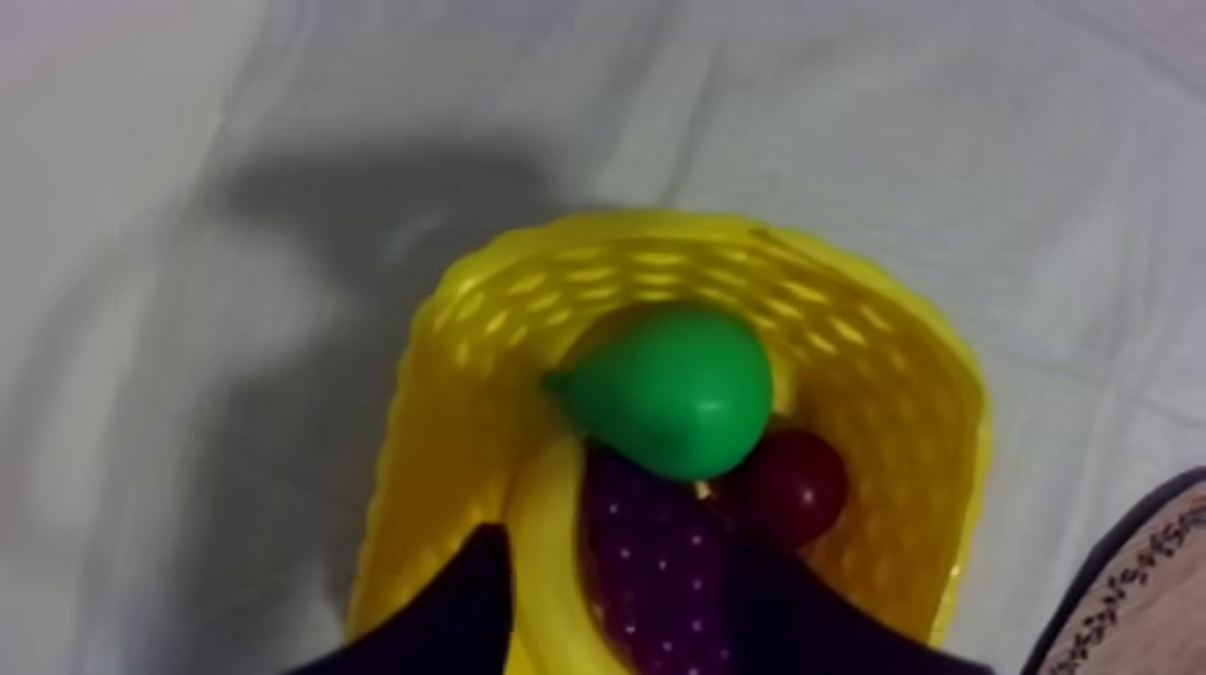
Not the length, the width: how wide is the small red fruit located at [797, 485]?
4.7 centimeters

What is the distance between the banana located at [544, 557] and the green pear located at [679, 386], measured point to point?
9.5 centimeters

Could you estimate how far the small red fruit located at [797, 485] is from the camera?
27.3 centimeters

